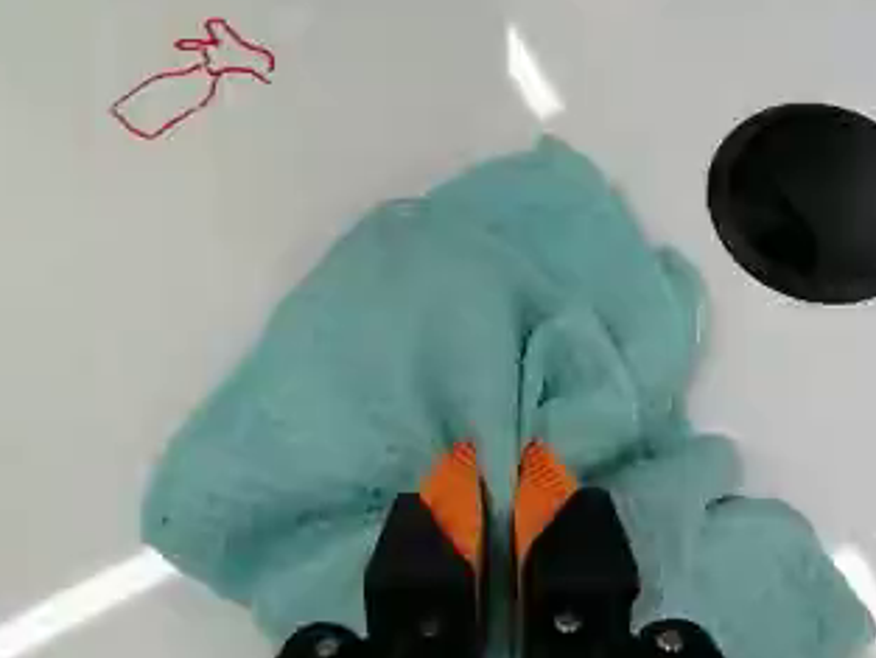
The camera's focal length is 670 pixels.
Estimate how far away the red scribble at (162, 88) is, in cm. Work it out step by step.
Physical span ≈ 6.7 cm
Opposite edges: (114, 114), (252, 41)
Span in pixels = √((252 − 114)² + (114 − 41)²) = 156 px
Distance from the camera = focal length × physical span / span in pixels = 670 × 6.7 / 156 = 28.8 cm
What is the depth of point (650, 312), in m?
0.230
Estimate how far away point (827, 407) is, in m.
0.248
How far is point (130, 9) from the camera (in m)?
0.302
